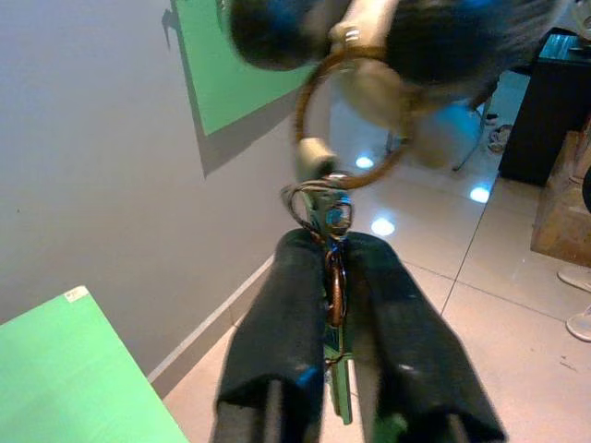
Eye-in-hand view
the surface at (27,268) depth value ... 56 cm
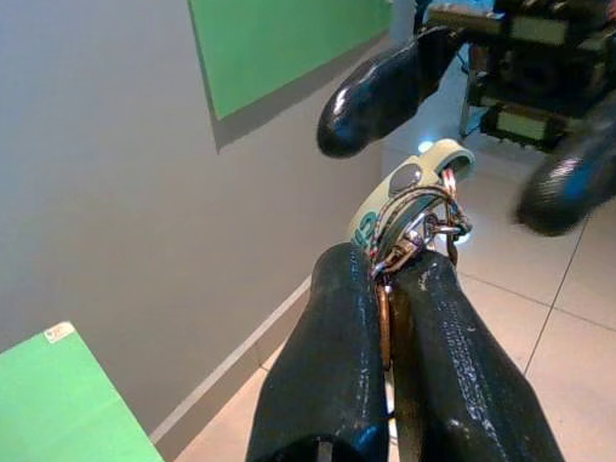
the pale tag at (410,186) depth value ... 10 cm
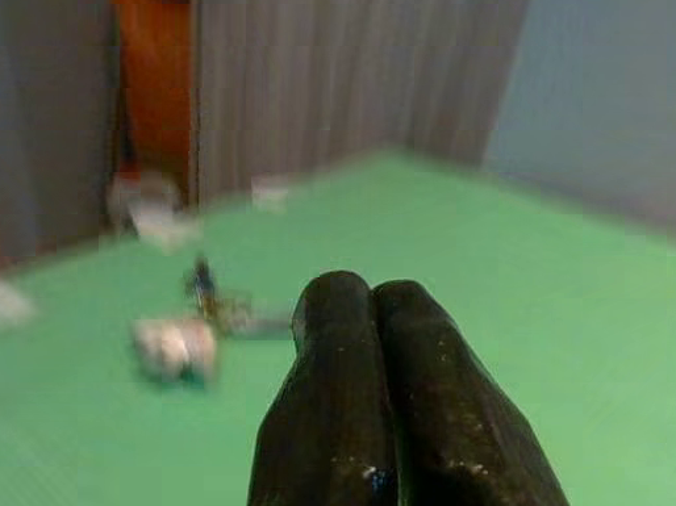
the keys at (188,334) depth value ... 26 cm
